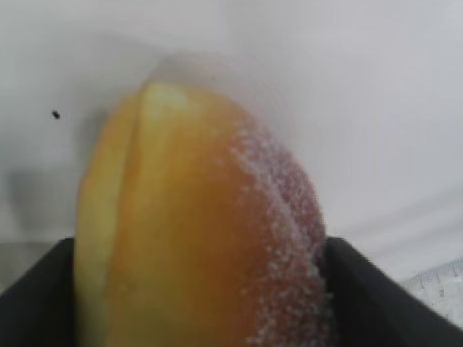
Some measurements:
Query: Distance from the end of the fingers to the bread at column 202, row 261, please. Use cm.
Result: 3.9 centimetres away.
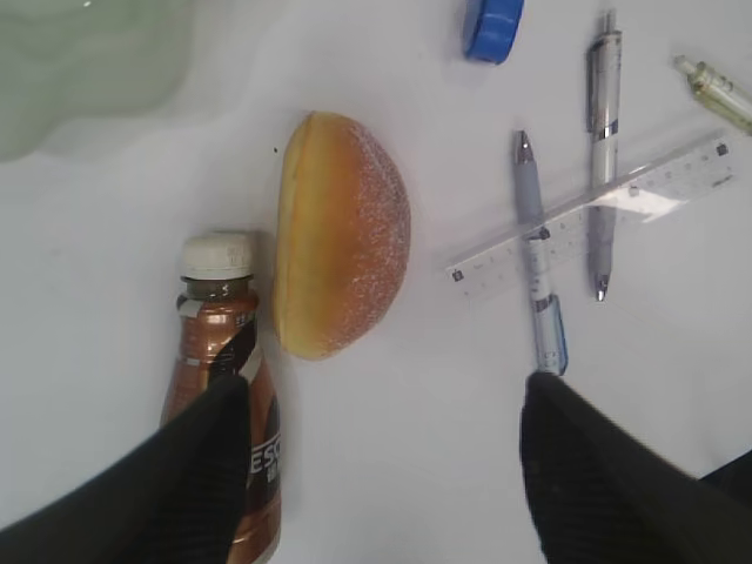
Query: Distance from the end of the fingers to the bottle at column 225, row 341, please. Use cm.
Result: 16.0 centimetres away.
